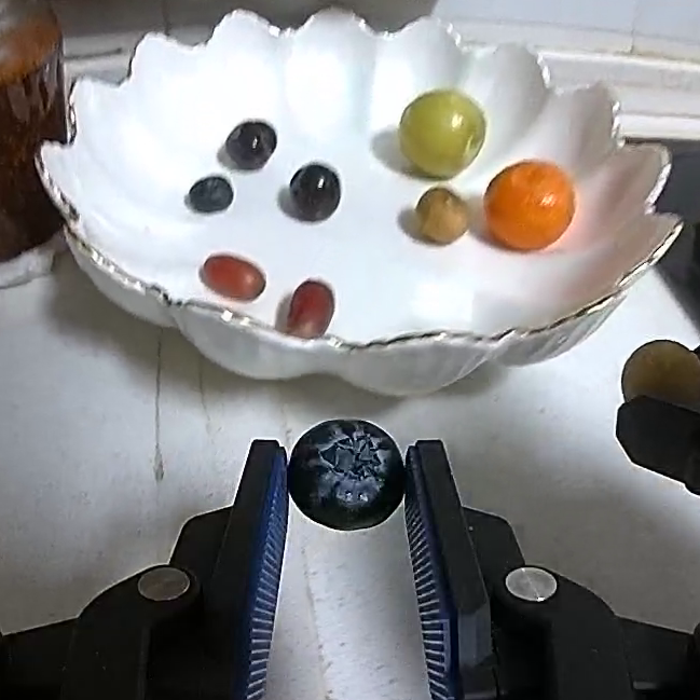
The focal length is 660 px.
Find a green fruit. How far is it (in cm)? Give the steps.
Position in the image: (439, 124)
Endpoints: (410, 163), (473, 101)
Size in pixels = √((473 − 410)² + (163 − 101)²) = 88 px
Physical size ≈ 4.9 cm
Distance from the camera = focal length × physical size ÷ size in pixels = 660 × 4.9 ÷ 88 = 36.8 cm
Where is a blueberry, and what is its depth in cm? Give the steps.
Position in the image: (343, 470)
Endpoints: (346, 420), (346, 530)
Size in pixels = 530 − 420 = 110 px
Physical size ≈ 2.1 cm
Distance from the camera = focal length × physical size ÷ size in pixels = 660 × 2.1 ÷ 110 = 12.6 cm
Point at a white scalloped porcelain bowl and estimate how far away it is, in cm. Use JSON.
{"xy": [421, 314], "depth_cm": 28.8}
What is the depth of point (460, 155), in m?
0.348
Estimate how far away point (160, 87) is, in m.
0.341
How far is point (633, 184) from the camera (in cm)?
29.4
